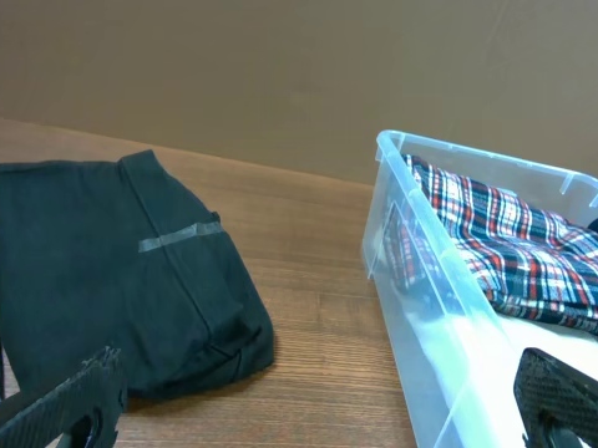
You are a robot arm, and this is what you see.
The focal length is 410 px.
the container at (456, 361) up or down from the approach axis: Down.
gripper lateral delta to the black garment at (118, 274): 14.7 centimetres left.
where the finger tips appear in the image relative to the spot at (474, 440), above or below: Above.
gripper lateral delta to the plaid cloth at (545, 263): 19.1 centimetres right.
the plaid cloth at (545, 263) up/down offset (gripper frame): 11.0 centimetres down.
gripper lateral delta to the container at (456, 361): 7.4 centimetres right.
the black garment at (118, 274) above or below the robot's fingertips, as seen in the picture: Above.
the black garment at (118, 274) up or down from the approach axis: Down.
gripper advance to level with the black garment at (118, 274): 17.3 centimetres.
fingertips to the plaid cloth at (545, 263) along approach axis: 22.7 centimetres.
